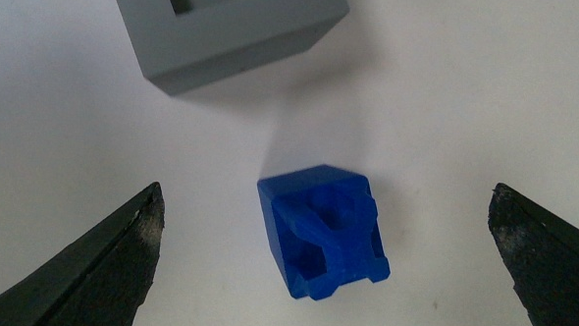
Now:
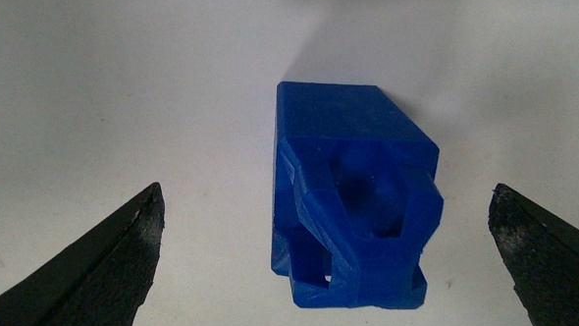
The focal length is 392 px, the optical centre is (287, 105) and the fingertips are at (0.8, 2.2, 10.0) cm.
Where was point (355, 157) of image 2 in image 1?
[320, 198]
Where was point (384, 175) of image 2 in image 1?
[341, 205]
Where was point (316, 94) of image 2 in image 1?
[285, 177]
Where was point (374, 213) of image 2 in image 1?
[342, 227]
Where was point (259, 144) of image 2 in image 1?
[255, 232]
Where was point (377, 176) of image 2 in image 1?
[337, 206]
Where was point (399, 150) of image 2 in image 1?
[344, 184]
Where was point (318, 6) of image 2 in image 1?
[269, 122]
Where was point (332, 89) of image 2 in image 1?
[295, 173]
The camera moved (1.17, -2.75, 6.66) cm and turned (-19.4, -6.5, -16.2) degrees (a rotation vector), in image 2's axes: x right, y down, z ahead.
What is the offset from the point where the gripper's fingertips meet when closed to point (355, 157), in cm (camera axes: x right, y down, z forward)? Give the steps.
Same point in image 1: (320, 198)
Lens distortion: small
With the camera's turn undone = (320, 198) rotated by (19.4, 6.5, 16.2) degrees = (355, 77)
Disparity in y = 77 - 157 = -80 px
Pixels from centre = 77 - 105 = -28 px
Depth = (focal length * move down - pixels from centre * move ahead) / disparity = (392 * (-2.75) - (-28) * 6.66) / (-80) = (-1078 - (-186.48)) / (-80) = -891.52 / (-80) = 11.1 cm
Right of the camera = (x - centre x) * depth / focal length = (355 - 287) * 11.1 / 392 = 1.9 cm
Down from the camera = (y - centre y) * depth / focal length = (157 - 105) * 11.1 / 392 = 1.5 cm
From the fingertips = (right, down, depth) - fingertips = (1.9, 1.5, 11.1) - (0.8, 2.2, 10.0) = (1.1, -0.7, 1.1) cm
Between the fingers? maybe
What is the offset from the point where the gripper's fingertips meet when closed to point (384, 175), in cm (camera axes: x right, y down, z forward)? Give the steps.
Same point in image 1: (341, 205)
Lens distortion: small
With the camera's turn undone = (341, 205) rotated by (19.4, 6.5, 16.2) degrees = (373, 89)
Disparity in y = 89 - 175 = -86 px
Pixels from centre = 89 - 105 = -16 px
Depth = (focal length * move down - pixels from centre * move ahead) / disparity = (392 * (-2.75) - (-16) * 6.66) / (-86) = (-1078 - (-106.56)) / (-86) = -971.44 / (-86) = 11.3 cm
Right of the camera = (x - centre x) * depth / focal length = (384 - 287) * 11.3 / 392 = 2.8 cm
Down from the camera = (y - centre y) * depth / focal length = (175 - 105) * 11.3 / 392 = 2.0 cm
From the fingertips = (right, down, depth) - fingertips = (2.8, 2.0, 11.3) - (0.8, 2.2, 10.0) = (2.0, -0.2, 1.3) cm
Between the fingers? maybe
